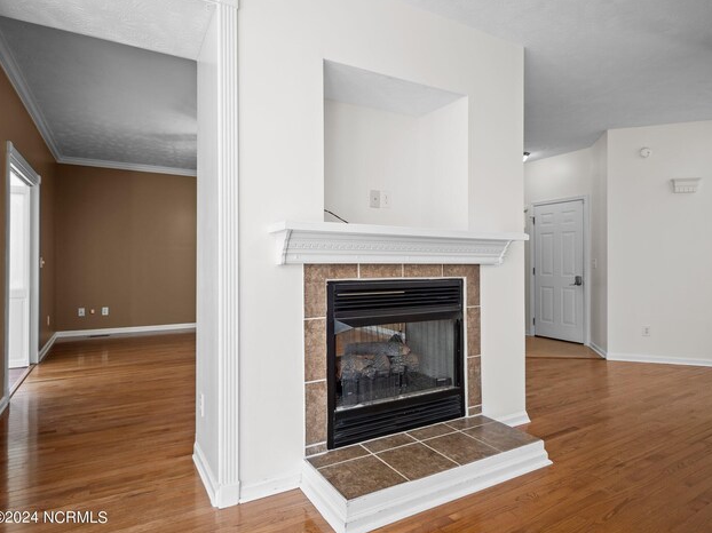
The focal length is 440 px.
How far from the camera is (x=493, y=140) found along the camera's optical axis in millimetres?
2931

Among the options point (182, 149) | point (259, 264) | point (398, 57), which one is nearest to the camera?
point (259, 264)

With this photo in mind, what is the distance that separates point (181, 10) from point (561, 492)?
9.47 feet

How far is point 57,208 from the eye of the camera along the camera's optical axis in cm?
641

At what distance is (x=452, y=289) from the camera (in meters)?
2.77

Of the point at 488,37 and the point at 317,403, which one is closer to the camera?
the point at 317,403

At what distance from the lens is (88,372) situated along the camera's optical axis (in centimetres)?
452

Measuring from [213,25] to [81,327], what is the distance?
6009 millimetres

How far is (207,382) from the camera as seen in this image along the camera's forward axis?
7.48 feet

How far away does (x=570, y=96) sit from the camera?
13.5 feet

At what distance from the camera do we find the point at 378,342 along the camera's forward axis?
257cm

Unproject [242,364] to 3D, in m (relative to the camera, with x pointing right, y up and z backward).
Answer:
(-0.53, -0.46, -2.07)

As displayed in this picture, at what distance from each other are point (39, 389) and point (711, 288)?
668 centimetres

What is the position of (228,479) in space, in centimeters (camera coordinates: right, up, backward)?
(-58, -97, -201)

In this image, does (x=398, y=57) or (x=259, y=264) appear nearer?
(x=259, y=264)

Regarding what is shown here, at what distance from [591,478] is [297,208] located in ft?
6.61

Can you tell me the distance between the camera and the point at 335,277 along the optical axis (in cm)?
235

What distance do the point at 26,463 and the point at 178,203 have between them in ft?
17.7

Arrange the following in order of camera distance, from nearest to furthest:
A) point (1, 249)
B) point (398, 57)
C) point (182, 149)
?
point (398, 57) < point (1, 249) < point (182, 149)

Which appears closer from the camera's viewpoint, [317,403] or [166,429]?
[317,403]

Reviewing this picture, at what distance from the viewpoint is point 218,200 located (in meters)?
2.03

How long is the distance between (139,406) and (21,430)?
73cm

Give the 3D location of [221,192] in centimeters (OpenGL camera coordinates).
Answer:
(-61, 33, -202)
